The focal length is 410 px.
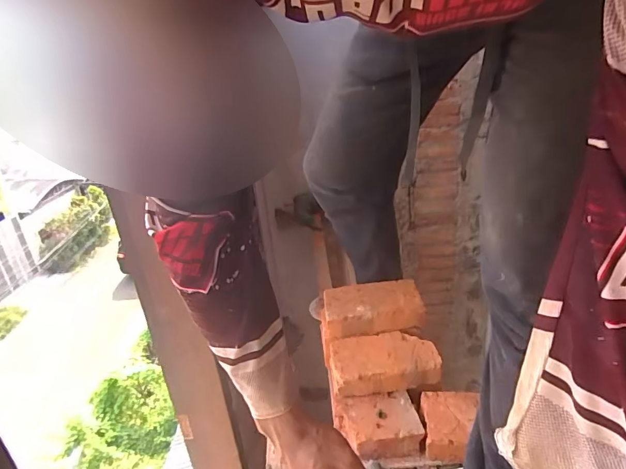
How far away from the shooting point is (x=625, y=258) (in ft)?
0.787

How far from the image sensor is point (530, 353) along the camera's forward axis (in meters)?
0.322

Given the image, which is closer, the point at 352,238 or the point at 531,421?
the point at 531,421

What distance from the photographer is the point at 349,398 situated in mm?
764

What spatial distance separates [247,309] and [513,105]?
33.3 centimetres

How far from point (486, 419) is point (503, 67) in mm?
425

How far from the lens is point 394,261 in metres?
0.920

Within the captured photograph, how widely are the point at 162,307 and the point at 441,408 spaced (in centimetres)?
61.8

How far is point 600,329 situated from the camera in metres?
0.268

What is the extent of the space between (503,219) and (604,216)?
171mm

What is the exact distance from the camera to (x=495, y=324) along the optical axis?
0.473 meters

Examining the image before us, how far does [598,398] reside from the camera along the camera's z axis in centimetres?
27.6

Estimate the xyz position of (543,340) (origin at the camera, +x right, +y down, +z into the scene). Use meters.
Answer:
(0.172, 0.079, 0.307)

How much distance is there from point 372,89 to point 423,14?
12.72 inches

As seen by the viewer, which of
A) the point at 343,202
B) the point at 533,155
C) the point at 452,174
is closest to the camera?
the point at 533,155

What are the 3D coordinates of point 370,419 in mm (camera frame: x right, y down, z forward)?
(100, 323, 718)

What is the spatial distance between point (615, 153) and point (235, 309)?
0.321m

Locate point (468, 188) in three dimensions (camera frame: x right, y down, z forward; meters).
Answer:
(0.755, -0.224, 2.002)

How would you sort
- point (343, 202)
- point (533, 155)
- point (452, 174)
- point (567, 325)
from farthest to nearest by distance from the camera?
point (452, 174)
point (343, 202)
point (533, 155)
point (567, 325)

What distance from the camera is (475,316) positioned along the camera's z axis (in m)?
2.226

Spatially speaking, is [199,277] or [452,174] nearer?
[199,277]

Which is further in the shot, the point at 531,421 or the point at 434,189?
the point at 434,189

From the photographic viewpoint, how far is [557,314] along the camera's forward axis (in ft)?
0.972
